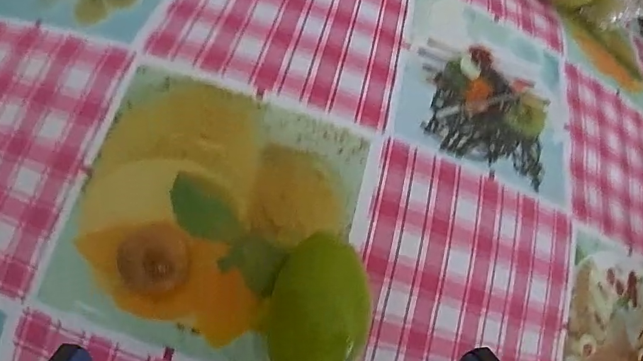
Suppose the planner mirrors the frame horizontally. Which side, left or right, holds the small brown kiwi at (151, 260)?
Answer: right
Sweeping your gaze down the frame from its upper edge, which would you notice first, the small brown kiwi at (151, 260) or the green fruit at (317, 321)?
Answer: the small brown kiwi
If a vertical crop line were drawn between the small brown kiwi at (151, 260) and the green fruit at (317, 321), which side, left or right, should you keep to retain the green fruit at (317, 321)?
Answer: right
